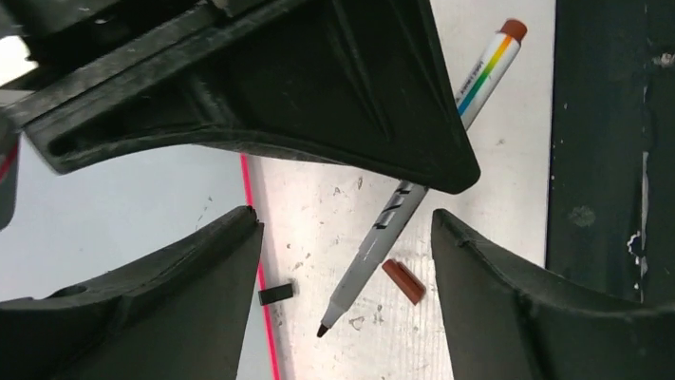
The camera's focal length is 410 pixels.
**From the camera's perspective, if the gripper moves sideways to knock the brown cap at (514, 28) aside, is the gripper side closest to the brown cap at (514, 28) its right or left?**
right

**Would it be wrong to say the marker at (499, 54) is in the left half of the picture?**
yes

**If the marker at (499, 54) slid a bit rightward in the camera's view, would the room between it and the gripper become smaller or larger?**
larger

